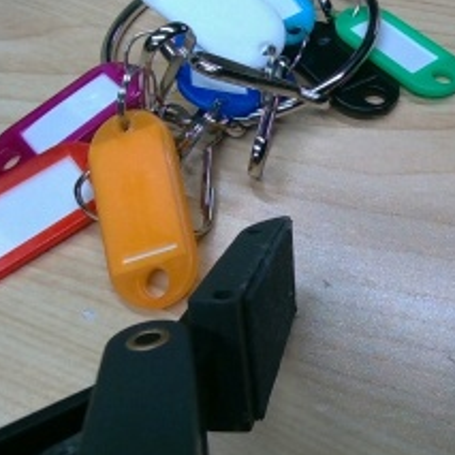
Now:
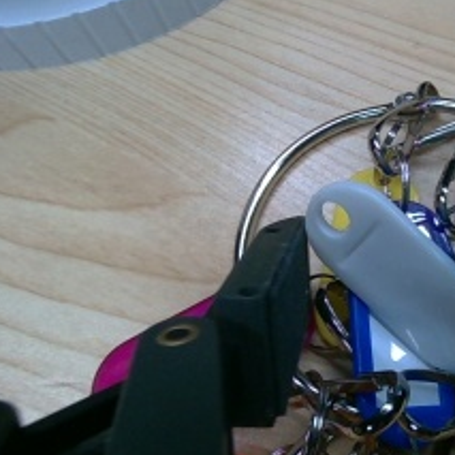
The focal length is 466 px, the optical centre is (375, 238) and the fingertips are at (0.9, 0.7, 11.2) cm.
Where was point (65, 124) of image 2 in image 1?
out of view
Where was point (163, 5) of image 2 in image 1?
out of view
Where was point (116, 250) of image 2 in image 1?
[7, 62]
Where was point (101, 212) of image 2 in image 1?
out of view
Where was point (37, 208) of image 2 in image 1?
out of view
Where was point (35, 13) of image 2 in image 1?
out of view
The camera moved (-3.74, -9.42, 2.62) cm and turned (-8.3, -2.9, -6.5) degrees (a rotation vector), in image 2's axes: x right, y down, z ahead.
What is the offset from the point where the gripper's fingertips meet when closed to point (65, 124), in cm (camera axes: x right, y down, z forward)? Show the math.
Same point in image 1: out of view, so can't triangulate
Estimated depth ≈ 13.1 cm
Right of the camera = (x - centre x) · depth / focal length = (65 - 375) · 13.1 / 466 = -8.7 cm
Down from the camera = (y - centre y) · depth / focal length = (124 - 238) · 13.1 / 466 = -3.2 cm
From the fingertips = (right, down, depth) - fingertips = (-8.7, -3.2, 13.1) - (0.9, 0.7, 11.2) = (-9.6, -3.9, 1.9) cm
Between the fingers? no
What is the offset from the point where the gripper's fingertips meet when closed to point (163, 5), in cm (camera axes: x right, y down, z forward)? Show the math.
Same point in image 1: out of view, so can't triangulate
Estimated depth ≈ 13.7 cm
Right of the camera = (x - centre x) · depth / focal length = (163 - 375) · 13.7 / 466 = -6.2 cm
Down from the camera = (y - centre y) · depth / focal length = (5 - 238) · 13.7 / 466 = -6.8 cm
From the fingertips = (right, down, depth) - fingertips = (-6.2, -6.8, 13.7) - (0.9, 0.7, 11.2) = (-7.1, -7.5, 2.5) cm
Between the fingers? no
